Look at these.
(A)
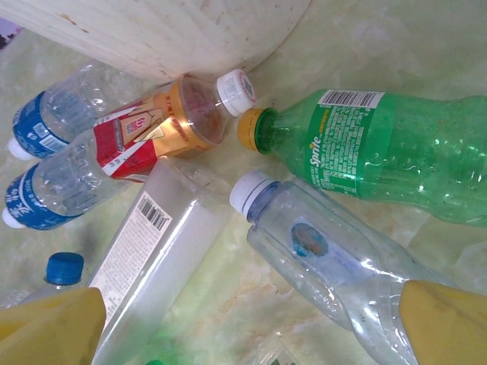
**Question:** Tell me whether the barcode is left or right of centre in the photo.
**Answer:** right

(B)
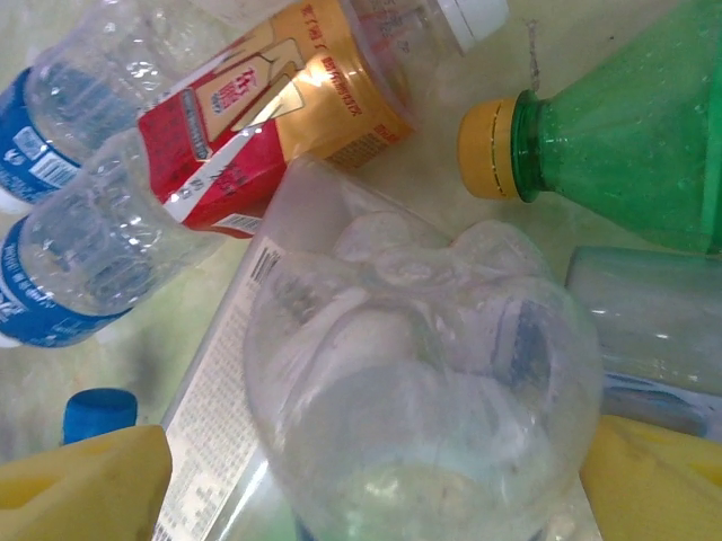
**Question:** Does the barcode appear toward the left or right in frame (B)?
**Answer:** left

